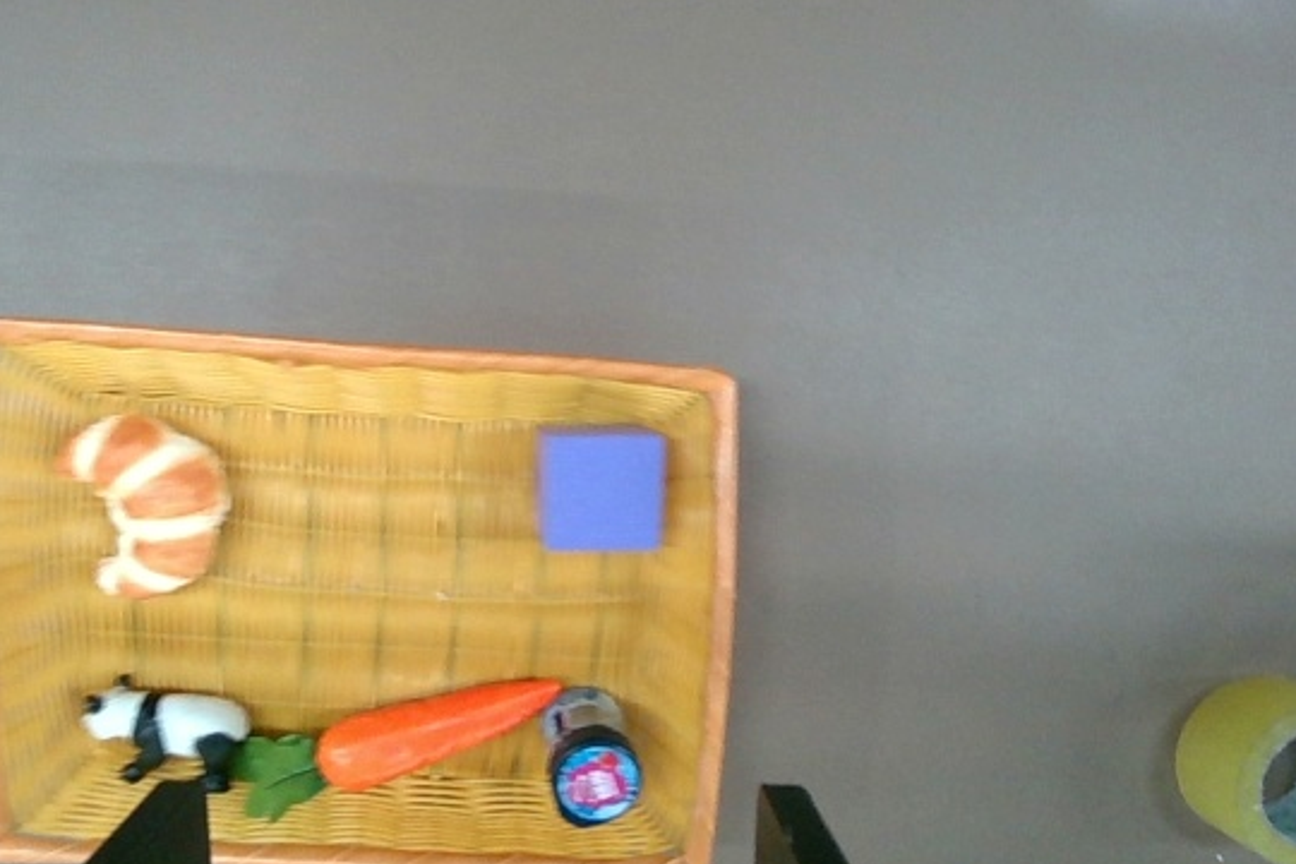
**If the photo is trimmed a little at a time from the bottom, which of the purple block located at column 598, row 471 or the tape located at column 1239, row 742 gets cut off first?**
the tape

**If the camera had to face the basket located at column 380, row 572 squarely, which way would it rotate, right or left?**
left

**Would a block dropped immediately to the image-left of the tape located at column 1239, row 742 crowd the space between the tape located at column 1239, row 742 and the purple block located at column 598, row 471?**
yes

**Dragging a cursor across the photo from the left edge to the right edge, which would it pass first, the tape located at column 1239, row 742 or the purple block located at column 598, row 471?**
the purple block

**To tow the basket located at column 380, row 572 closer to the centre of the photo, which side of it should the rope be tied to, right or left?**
right

